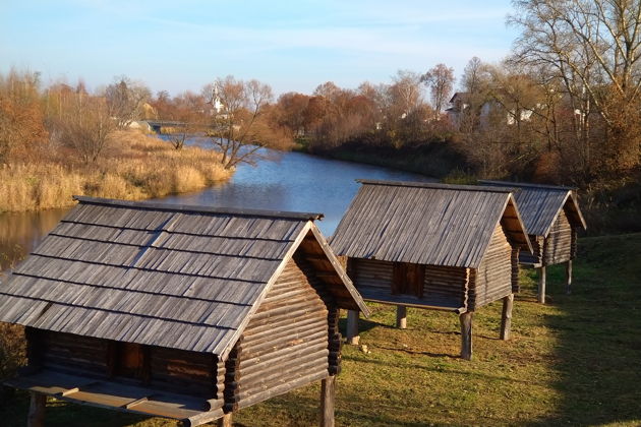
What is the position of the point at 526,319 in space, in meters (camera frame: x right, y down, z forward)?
(5.57, 2.88, 20.17)

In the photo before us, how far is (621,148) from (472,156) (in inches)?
632

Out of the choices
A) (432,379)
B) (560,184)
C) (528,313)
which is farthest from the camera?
(560,184)

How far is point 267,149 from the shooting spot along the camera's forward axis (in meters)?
58.4

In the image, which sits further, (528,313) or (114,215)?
(528,313)

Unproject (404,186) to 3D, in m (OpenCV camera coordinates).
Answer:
(1.93, -0.62, 17.16)

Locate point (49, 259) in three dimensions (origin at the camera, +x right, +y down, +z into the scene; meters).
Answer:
(-3.80, 0.65, 10.46)

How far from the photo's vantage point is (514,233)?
17.5 meters

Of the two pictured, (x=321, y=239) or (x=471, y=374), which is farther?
(x=471, y=374)

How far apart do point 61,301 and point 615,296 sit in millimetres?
18170

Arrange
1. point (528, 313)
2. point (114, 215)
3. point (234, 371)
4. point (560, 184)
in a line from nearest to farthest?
point (234, 371) < point (114, 215) < point (528, 313) < point (560, 184)

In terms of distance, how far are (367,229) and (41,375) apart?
316 inches

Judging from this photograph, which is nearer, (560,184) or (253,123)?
(560,184)

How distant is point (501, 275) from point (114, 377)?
32.9 feet

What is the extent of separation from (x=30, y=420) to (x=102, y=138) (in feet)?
111

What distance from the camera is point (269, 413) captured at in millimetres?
12477

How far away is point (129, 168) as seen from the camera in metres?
40.0

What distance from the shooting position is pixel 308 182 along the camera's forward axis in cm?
4994

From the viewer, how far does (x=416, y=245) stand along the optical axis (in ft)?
50.7

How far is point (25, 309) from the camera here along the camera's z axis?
973 cm

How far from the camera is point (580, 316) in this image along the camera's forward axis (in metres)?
20.6

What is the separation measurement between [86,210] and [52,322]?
2.30 m

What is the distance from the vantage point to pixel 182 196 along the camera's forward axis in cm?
4006
